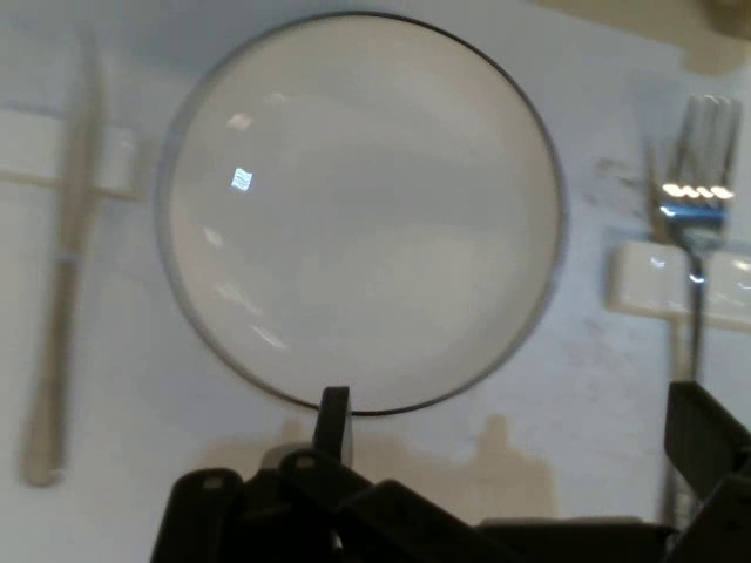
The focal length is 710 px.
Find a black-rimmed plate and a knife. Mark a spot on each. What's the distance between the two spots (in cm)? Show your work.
Black-rimmed plate: at (357, 212), depth ~ 34.7 cm
Knife: at (65, 269), depth ~ 35.7 cm
Offset in the image plane ~ 14.9 cm
Depth offset = 35.7 - 34.7 = 1.0 cm
Total distance = sqrt(offset in the image plane**2 + depth offset**2) = sqrt(14.9**2 + 1.0**2) = 14.9 cm
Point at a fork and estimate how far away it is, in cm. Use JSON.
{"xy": [695, 233], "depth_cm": 33.1}
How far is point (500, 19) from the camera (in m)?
0.357
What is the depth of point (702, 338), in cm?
33.2
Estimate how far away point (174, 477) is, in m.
0.341
